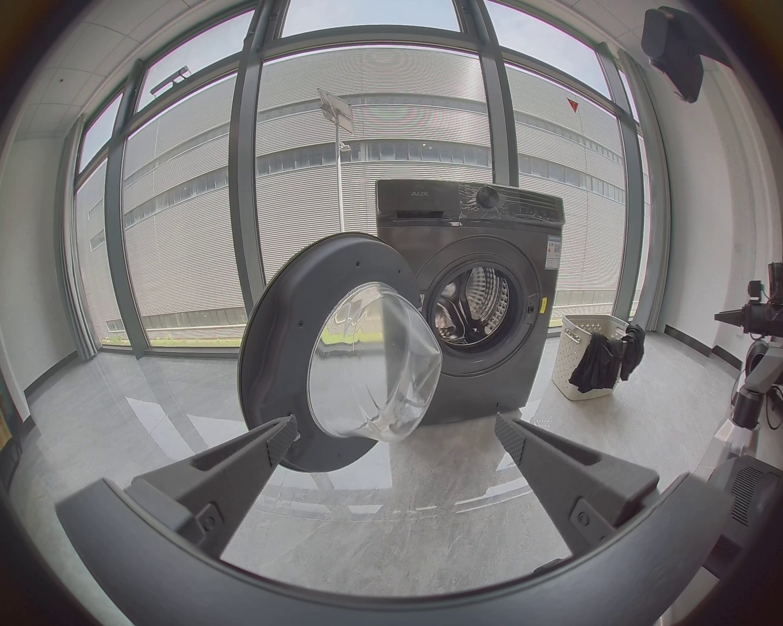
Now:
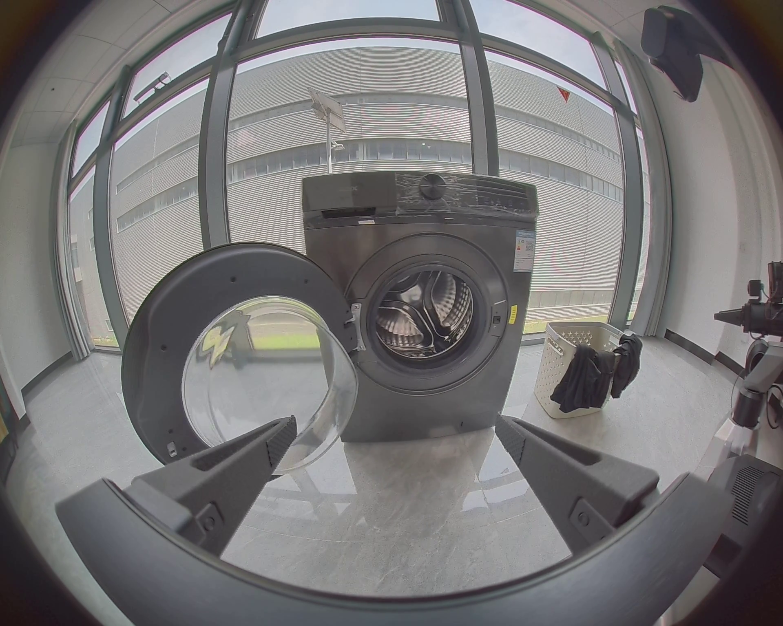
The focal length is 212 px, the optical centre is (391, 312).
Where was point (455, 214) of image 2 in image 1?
[504, 220]
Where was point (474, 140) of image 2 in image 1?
[494, 147]
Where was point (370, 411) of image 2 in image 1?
hidden
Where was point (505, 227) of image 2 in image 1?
[540, 232]
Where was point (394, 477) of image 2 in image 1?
[442, 455]
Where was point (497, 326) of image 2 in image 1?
[531, 315]
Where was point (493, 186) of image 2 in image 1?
[532, 199]
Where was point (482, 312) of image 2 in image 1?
[520, 303]
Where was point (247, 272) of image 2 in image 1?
[365, 259]
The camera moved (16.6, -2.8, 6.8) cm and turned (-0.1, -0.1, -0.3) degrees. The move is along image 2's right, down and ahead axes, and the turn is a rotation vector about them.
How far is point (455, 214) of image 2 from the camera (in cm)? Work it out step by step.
In image 1: (504, 220)
Lens distortion: too large to triangulate
Depth ≈ 44.1 cm
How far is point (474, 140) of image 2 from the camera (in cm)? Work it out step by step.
In image 1: (494, 147)
Lens distortion: too large to triangulate
Depth ≈ 90.2 cm
